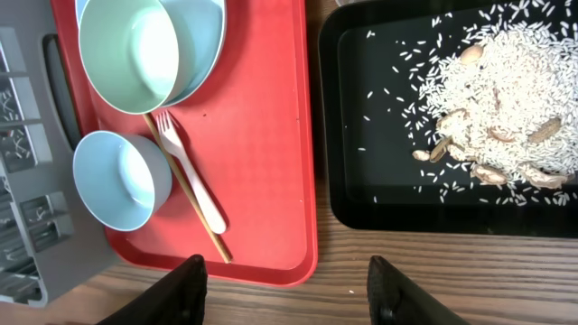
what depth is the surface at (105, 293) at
Roughly 18.3 inches.

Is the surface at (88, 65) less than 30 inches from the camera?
Yep

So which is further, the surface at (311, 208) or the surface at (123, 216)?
The surface at (123, 216) is farther.

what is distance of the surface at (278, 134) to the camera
Its depth is about 12.0 inches.

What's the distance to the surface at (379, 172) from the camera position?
Depth: 11.1 inches.

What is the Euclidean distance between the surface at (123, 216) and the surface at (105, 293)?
Approximately 7.8 inches.

